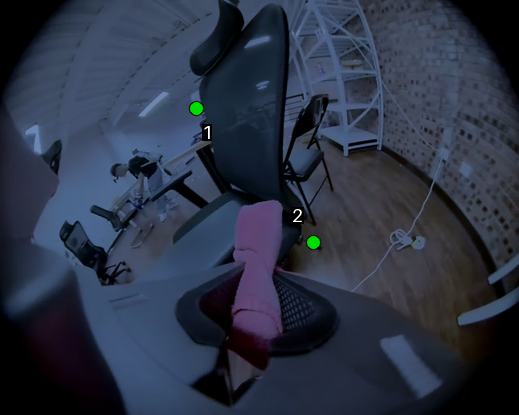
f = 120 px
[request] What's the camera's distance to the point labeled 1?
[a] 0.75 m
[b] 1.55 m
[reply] [a] 0.75 m
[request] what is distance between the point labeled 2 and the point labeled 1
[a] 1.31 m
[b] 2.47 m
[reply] [a] 1.31 m
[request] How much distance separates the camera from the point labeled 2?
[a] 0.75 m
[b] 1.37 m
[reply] [a] 0.75 m
